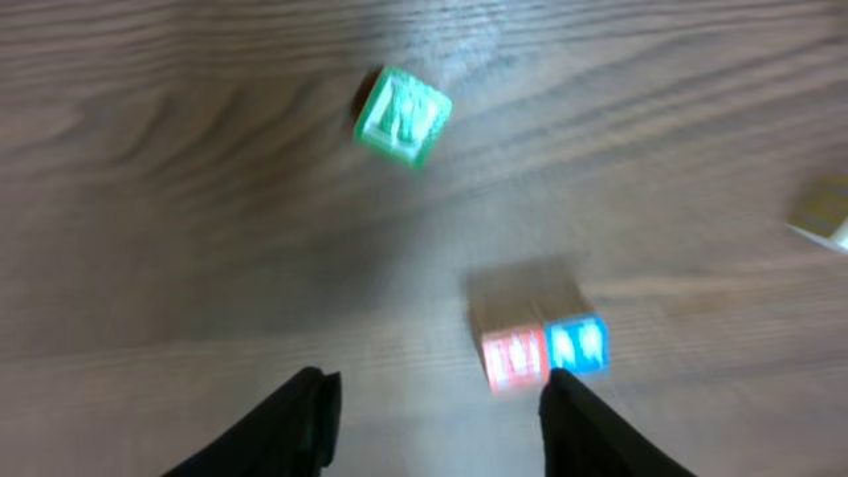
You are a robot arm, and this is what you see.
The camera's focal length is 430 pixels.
Query: Would pushing the pale cube at (x=826, y=211) to the left, as seen from the camera, move it toward the blue cube at (x=578, y=343)?
Options: yes | no
Result: yes
Query: If the image were rotated 180 degrees, which side of the red cube at (x=514, y=358) would the pale cube at (x=826, y=211) be on, left or right?
Options: left | right
Result: left
Query: Are both of these false from the camera's view: 'the red cube at (x=514, y=358) is left of the gripper' and 'the gripper is right of the red cube at (x=514, y=358)'?
Options: yes | no
Result: yes
